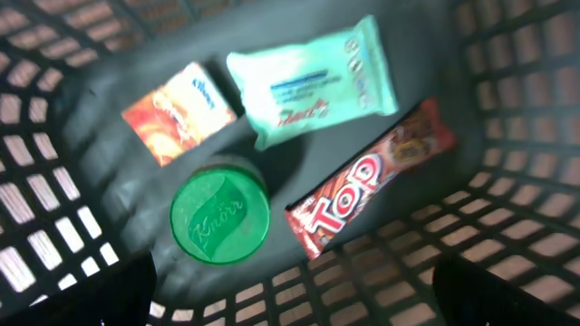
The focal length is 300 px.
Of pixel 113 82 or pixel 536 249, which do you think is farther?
pixel 113 82

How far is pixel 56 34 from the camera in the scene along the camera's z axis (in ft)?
0.591

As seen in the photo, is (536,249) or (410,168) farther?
(410,168)

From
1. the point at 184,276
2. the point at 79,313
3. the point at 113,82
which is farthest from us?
the point at 184,276

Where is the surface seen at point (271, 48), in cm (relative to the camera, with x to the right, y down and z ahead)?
(-1.8, -10.1, 25.8)

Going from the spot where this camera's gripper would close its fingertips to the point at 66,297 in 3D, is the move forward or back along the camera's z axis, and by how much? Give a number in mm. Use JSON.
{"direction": "back", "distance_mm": 30}

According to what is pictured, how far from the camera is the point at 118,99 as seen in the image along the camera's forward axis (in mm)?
248

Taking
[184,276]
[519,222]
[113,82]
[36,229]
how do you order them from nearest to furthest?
1. [36,229]
2. [519,222]
3. [113,82]
4. [184,276]

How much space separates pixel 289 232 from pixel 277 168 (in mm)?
63

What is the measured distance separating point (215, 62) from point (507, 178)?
27.8 centimetres

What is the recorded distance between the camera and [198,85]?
0.232 m

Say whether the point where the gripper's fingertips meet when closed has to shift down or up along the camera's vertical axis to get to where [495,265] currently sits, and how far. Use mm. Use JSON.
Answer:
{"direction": "down", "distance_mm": 36}

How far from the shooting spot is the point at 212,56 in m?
0.252

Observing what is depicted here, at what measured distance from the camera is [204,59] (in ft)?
0.826

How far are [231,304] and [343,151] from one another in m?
0.172

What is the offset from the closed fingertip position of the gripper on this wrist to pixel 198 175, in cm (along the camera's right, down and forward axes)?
(-5.9, -2.6, 9.2)

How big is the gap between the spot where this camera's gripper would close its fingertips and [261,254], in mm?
199

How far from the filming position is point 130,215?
0.262 m

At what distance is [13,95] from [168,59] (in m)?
0.106

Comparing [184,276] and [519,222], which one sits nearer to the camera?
[519,222]

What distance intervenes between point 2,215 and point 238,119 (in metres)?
0.170

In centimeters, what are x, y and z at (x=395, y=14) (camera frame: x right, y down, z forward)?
(9.4, -13.6, 26.7)

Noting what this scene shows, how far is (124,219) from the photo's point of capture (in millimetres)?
261

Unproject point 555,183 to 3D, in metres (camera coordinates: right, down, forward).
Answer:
(0.204, 0.015, 0.225)

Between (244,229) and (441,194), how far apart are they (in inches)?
8.13

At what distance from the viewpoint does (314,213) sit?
0.268 metres

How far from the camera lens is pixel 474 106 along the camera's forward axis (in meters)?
0.282
